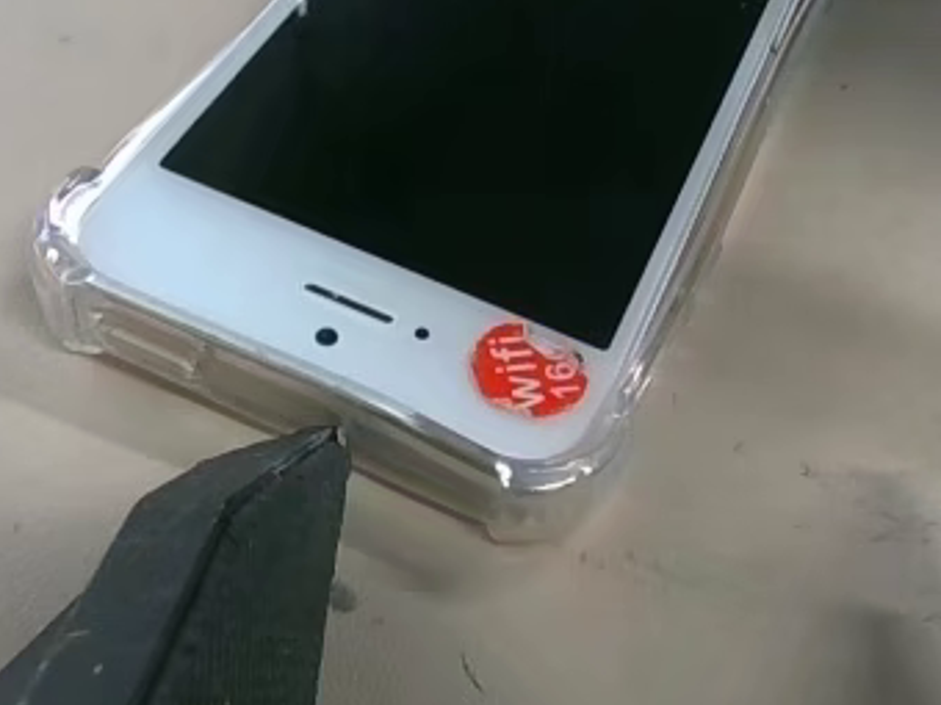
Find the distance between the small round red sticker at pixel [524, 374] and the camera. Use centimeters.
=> About 10.6 centimeters
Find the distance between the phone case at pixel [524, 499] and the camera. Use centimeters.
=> About 10.3 centimeters
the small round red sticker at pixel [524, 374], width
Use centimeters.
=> About 1.2 centimeters
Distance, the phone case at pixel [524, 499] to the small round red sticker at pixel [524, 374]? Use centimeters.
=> About 1.2 centimeters
